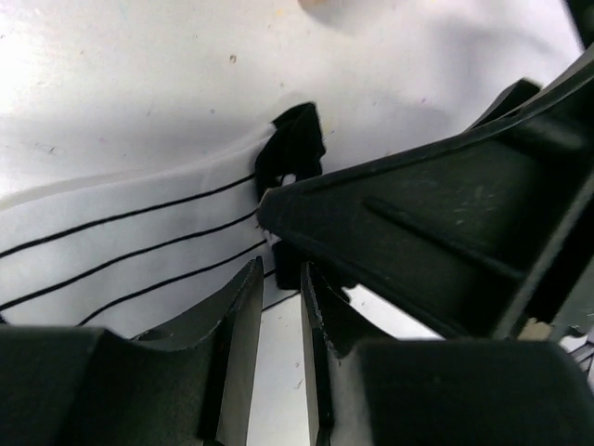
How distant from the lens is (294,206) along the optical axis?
0.384 ft

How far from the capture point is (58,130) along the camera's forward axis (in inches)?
4.79

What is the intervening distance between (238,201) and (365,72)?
0.312 feet

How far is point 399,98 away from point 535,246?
0.134 metres

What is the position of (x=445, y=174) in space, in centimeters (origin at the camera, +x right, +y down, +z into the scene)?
(4.4, -1.5, 10.7)

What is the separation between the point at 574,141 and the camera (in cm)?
9.5

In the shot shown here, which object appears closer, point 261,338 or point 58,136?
point 58,136

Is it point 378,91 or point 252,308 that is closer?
point 252,308

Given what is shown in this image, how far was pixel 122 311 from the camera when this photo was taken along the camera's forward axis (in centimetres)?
14.6

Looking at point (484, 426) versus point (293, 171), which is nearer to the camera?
point (484, 426)

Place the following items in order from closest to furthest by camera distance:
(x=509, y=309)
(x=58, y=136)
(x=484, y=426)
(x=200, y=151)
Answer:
(x=484, y=426), (x=509, y=309), (x=58, y=136), (x=200, y=151)

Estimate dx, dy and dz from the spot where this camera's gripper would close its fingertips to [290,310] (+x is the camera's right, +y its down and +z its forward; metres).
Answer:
(0.003, 0.029, 0.050)

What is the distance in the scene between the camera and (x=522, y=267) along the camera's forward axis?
98 millimetres

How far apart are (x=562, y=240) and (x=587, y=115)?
0.109 feet

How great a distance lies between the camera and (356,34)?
18.0 cm

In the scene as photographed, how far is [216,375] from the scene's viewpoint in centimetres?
8.1

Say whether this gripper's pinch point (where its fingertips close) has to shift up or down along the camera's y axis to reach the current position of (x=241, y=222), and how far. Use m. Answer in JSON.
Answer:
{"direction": "up", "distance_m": 0.019}

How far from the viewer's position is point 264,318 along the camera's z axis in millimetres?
191

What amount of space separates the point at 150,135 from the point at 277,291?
0.323 feet

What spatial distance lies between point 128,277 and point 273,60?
110 millimetres

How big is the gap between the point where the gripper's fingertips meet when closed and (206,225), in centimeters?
3.9

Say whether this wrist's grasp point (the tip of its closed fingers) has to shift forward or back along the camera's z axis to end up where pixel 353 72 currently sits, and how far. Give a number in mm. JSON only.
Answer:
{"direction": "forward", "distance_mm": 35}

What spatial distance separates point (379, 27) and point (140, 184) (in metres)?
0.142

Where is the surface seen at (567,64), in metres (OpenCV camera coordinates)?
(0.231, -0.136, 0.305)

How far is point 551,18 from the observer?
0.274 m

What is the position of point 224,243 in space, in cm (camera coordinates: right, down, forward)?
(-3.3, 0.8, 16.7)

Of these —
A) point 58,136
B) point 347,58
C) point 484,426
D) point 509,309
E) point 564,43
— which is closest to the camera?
point 484,426
